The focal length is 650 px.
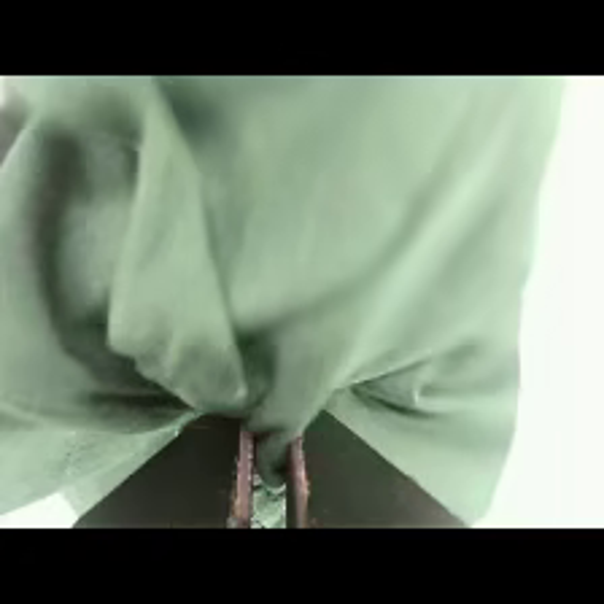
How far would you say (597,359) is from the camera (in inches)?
13.06

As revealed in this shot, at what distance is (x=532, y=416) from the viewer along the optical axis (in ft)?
1.087

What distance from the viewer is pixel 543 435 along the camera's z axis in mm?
340

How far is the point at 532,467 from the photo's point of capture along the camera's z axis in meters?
0.345

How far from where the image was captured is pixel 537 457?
1.129 ft
